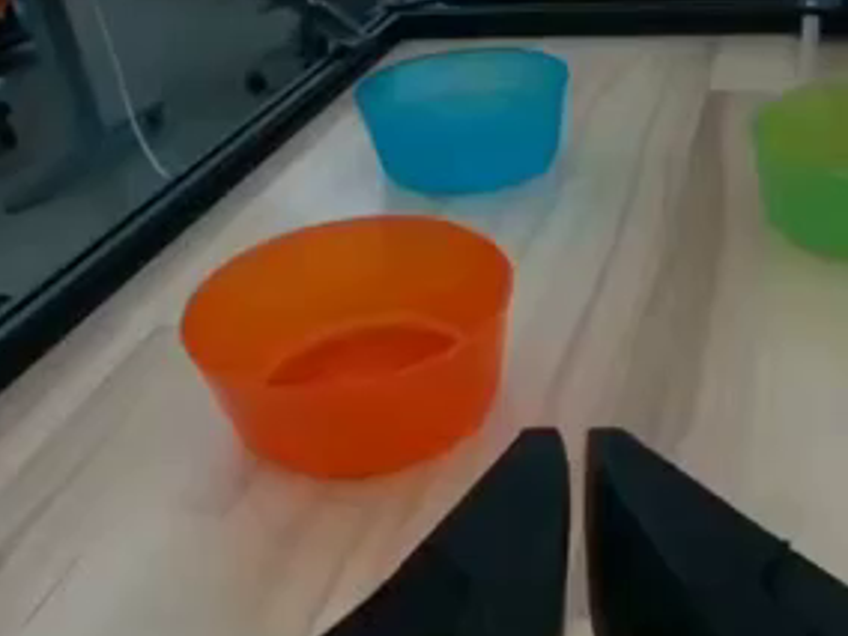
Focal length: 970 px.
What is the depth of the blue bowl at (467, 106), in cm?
53.4
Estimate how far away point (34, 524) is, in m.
0.326
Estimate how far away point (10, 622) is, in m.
0.287
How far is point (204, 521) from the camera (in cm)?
32.0
